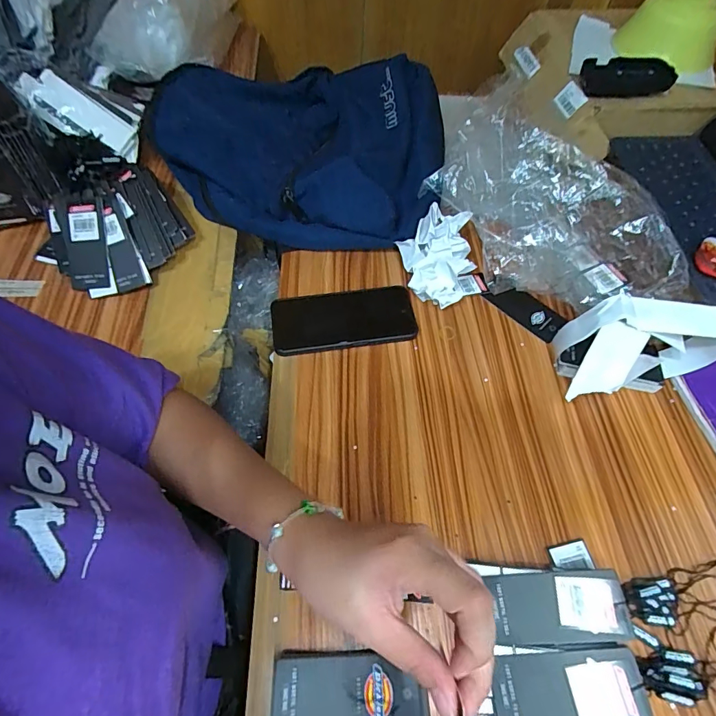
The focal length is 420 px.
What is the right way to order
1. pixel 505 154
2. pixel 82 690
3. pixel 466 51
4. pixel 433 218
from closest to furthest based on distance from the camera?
1. pixel 82 690
2. pixel 505 154
3. pixel 433 218
4. pixel 466 51

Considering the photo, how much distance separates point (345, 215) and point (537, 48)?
0.41 meters

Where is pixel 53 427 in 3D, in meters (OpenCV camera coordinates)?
(-0.159, 0.036, 0.220)

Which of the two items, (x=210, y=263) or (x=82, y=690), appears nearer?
(x=82, y=690)

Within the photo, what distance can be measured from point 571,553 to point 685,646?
0.11 meters

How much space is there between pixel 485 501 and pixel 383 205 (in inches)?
14.82

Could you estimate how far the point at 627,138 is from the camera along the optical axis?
0.55 meters

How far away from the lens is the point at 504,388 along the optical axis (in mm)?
478

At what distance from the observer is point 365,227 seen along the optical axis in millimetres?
556

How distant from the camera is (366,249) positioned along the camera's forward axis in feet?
1.88

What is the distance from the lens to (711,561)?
0.39 m

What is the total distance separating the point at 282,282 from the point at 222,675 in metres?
0.42

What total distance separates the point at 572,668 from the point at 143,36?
1.01 meters

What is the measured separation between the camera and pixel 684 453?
44.8cm

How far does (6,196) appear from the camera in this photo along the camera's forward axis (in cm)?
53.3

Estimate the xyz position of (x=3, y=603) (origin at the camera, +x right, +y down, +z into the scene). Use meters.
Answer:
(-0.147, 0.102, 0.175)

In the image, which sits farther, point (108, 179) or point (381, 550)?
point (108, 179)

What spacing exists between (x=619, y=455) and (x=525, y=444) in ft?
0.33

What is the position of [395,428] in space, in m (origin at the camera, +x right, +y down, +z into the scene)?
(0.040, 0.076, 0.451)

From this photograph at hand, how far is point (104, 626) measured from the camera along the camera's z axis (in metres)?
0.21

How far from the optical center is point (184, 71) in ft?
2.18

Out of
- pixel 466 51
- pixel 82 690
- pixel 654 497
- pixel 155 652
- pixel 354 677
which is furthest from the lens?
pixel 466 51

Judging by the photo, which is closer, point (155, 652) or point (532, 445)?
point (155, 652)
